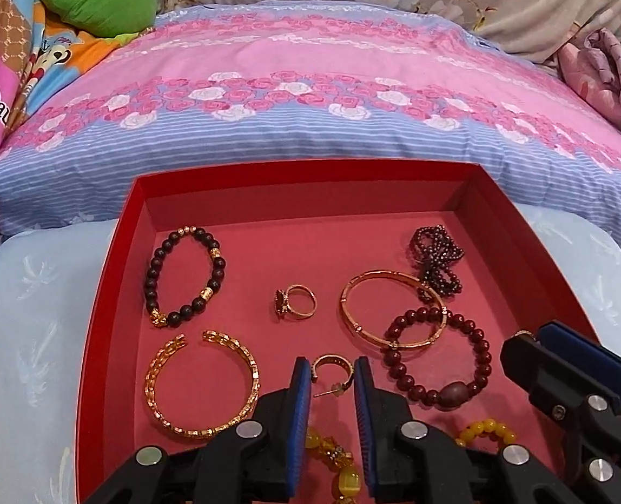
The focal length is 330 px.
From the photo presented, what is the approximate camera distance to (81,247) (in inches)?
8.32

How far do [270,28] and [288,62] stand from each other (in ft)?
0.84

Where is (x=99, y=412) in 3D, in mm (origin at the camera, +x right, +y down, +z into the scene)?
(-89, 64, 106)

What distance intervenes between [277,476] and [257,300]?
12.8 centimetres

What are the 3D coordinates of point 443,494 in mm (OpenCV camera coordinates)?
(26, 49, 50)

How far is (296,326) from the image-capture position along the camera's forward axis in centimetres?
17.8

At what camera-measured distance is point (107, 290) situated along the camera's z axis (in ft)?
0.45

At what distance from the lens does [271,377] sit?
157 mm

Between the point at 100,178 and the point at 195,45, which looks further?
the point at 195,45

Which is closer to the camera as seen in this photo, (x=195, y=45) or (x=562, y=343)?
(x=562, y=343)

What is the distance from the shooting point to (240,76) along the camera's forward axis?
1.116 ft

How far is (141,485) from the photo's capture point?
0.05 meters

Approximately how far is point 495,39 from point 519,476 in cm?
119.0

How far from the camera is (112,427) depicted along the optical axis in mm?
112

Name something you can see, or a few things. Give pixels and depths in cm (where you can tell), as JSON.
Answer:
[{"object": "red tray", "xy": [112, 307], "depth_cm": 14.0}, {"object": "gold hoop earring", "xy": [329, 368]}, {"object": "dark bead bracelet", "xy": [184, 280]}, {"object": "ring", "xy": [295, 302]}, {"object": "gold chain bangle", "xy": [201, 392]}]

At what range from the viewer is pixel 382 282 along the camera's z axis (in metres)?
0.20

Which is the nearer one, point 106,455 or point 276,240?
point 106,455

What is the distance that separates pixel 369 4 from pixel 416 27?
0.19 meters
